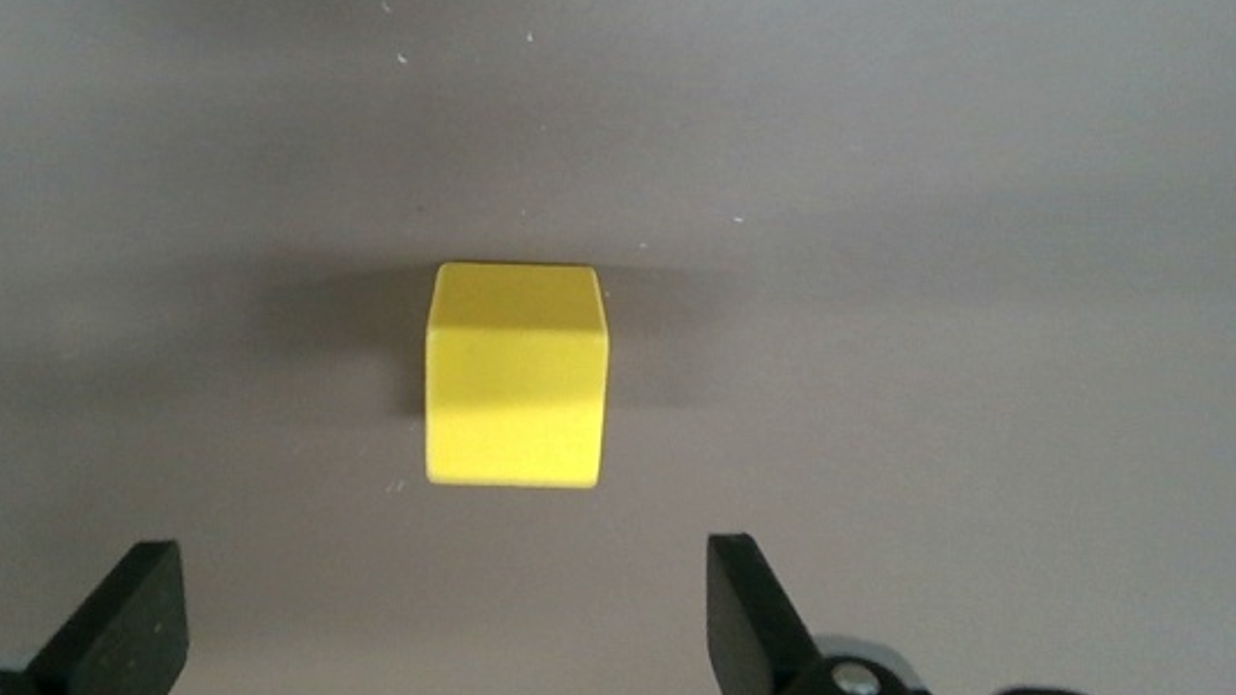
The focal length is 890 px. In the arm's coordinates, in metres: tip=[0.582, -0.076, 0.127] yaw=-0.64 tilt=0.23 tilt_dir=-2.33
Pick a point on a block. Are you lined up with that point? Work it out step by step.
Block: pixel (514, 378)
Going straight down, the gripper lands at: (471, 335)
Gap right in the image ~ 0.012 m
Gap up in the image ~ -0.012 m
Image right, in the arm's axes = (cos(yaw), sin(yaw)) = (cos(-0.64), sin(-0.64)) = (0.802, -0.597)
Image up, in the arm's axes = (-sin(yaw), cos(yaw)) = (0.597, 0.802)
Move = gap right * image right + gap up * image up = 0.012 * (0.802, -0.597) + (-0.012) * (0.597, 0.802) = (0.002, -0.017) m
New position = tip + move = (0.582, -0.076) + (0.002, -0.017) = (0.584, -0.093) m
Distance to move = sqrt(0.002**2 + (-0.017)**2) = 0.017 m
Lined up (within 0.02 m)? 0.017 < 0.02, so yes
